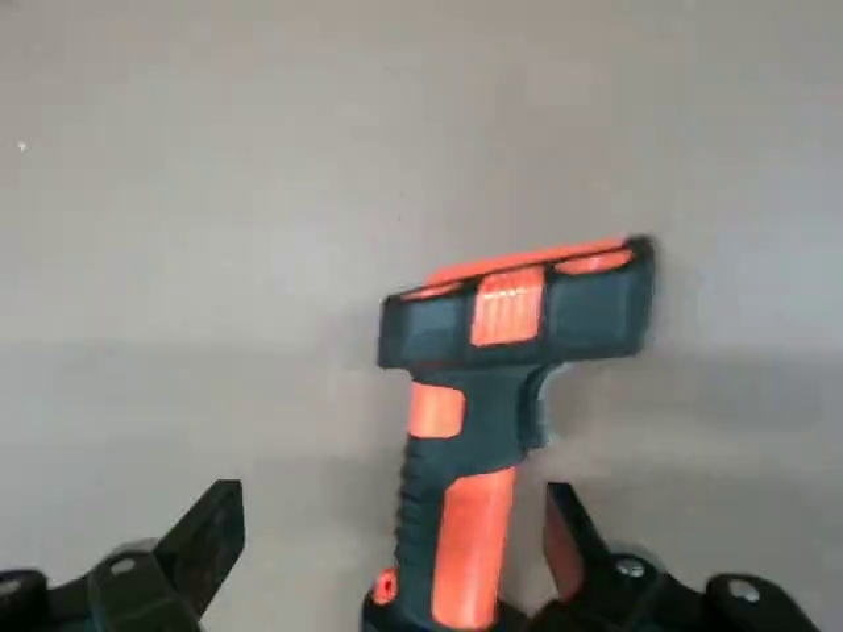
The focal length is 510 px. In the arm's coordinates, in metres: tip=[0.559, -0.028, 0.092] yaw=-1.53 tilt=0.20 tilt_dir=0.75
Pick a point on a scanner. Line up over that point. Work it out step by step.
Scanner: at (507, 345)
Where the gripper would land: (417, 459)
Gap right in the picture ≈ 0.034 m
Gap up in the picture ≈ 0.044 m
Picture right, in the arm's axes = (cos(yaw), sin(yaw)) = (cos(-1.53), sin(-1.53)) = (0.041, -0.999)
Picture up, in the arm's axes = (-sin(yaw), cos(yaw)) = (0.999, 0.041)
Move = gap right × picture right + gap up × picture up = 0.034 × (0.041, -0.999) + 0.044 × (0.999, 0.041) = (0.045, -0.032) m
Goal = tip + move = (0.559, -0.028) + (0.045, -0.032) = (0.604, -0.060) m
Length of the move = √(0.045² + (-0.032)²) = 0.055 m
Lined up before moving (within 0.02 m)? 0.055 ≥ 0.02, so no
